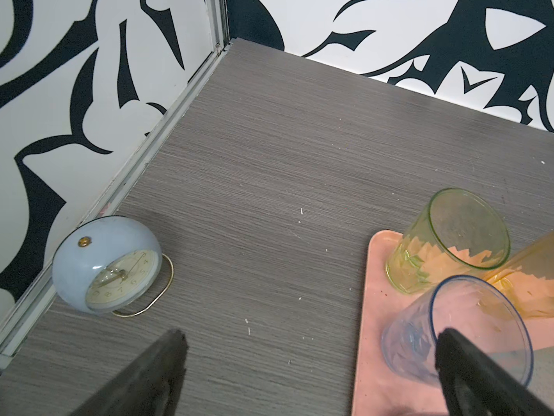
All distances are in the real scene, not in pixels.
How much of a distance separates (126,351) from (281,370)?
0.169 metres

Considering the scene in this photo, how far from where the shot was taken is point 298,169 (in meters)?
0.443

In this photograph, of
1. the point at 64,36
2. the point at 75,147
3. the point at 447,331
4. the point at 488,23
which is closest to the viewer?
the point at 447,331

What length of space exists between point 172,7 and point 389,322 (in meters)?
0.604

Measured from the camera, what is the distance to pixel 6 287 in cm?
36.2

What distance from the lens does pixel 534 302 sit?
0.271m

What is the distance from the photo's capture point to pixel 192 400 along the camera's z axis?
29.1cm

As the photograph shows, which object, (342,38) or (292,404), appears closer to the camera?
(292,404)

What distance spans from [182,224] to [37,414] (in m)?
0.213

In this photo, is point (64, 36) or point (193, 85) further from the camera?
point (193, 85)

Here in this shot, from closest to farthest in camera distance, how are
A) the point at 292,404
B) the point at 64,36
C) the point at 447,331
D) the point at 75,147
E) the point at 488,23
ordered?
the point at 447,331 < the point at 292,404 < the point at 64,36 < the point at 75,147 < the point at 488,23

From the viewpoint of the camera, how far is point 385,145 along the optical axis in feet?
1.591

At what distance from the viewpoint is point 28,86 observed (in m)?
0.315

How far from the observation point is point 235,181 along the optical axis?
1.399ft

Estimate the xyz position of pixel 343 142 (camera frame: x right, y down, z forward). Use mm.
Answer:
(129, -117, 481)

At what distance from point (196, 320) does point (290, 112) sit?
37.6cm

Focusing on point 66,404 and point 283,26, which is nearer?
point 66,404

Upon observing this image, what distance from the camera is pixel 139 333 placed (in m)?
0.319

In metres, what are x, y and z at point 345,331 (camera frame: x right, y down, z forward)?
(0.087, 0.143, 0.325)

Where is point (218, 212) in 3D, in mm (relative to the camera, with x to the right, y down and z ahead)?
(-83, 5, 397)

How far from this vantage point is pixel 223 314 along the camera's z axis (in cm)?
33.1

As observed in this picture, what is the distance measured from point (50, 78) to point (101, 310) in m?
0.256

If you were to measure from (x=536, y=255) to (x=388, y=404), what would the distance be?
0.226m
